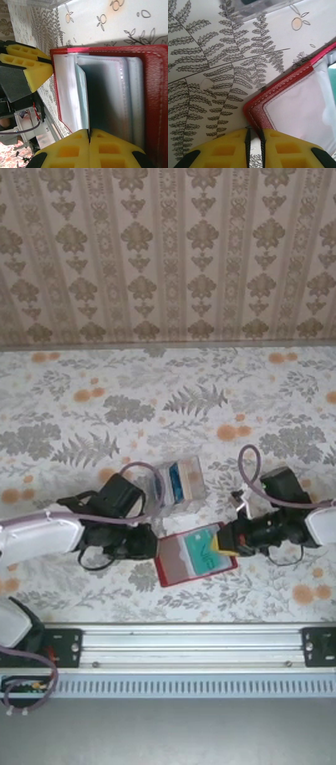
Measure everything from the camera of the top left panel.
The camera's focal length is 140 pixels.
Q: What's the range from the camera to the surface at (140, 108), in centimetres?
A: 7.0 centimetres.
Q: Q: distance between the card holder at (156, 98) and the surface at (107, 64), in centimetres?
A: 3.3 centimetres.
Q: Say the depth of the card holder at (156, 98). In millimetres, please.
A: 63 millimetres.
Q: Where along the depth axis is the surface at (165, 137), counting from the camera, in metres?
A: 0.064 metres.
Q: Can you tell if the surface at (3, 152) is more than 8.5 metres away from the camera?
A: No.
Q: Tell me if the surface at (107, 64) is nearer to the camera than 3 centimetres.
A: No.
